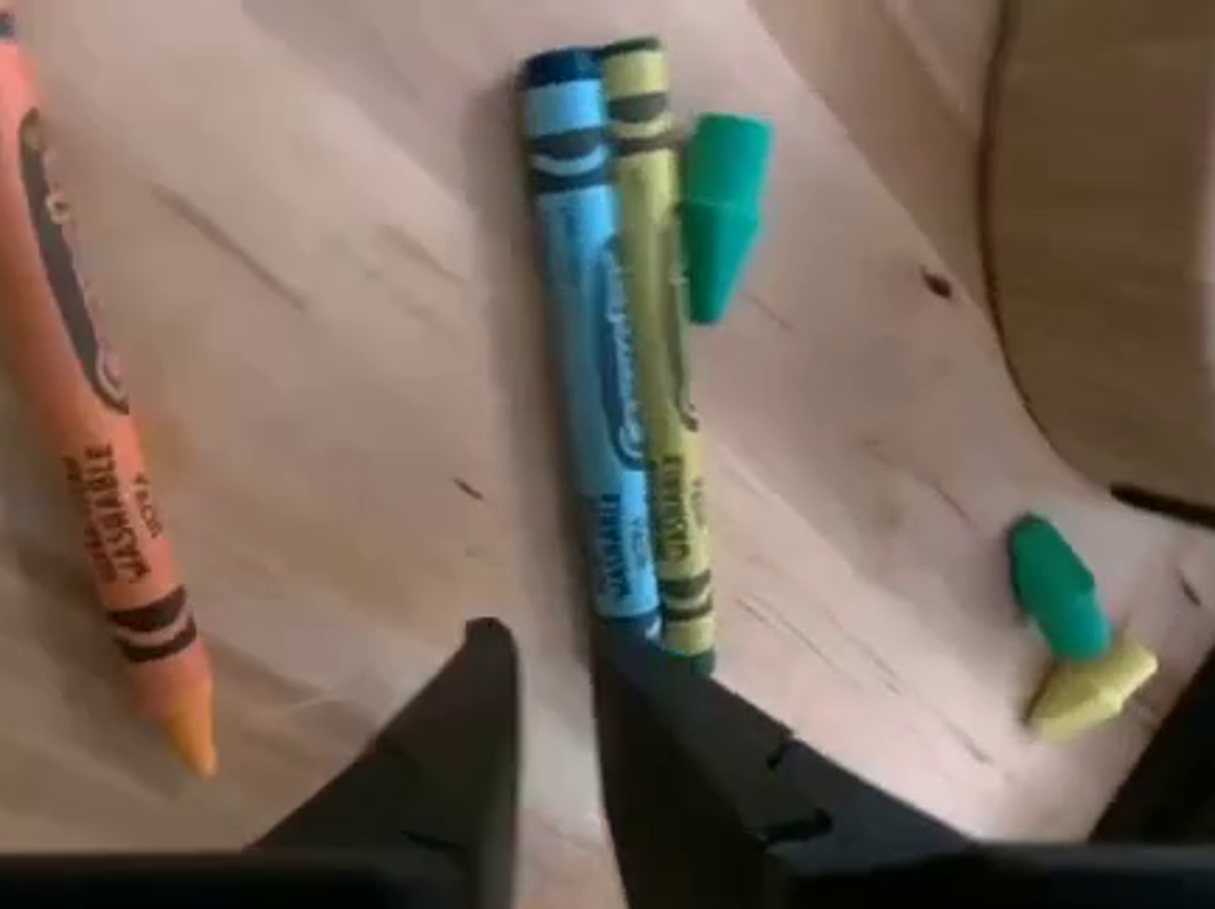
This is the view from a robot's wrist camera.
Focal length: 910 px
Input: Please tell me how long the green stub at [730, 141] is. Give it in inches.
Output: 1.0
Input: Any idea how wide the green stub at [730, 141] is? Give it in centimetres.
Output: 1.0
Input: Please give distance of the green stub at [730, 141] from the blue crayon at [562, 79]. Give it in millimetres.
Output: 23
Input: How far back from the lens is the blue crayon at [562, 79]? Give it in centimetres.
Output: 10.1
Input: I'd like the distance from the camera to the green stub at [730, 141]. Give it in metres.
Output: 0.110
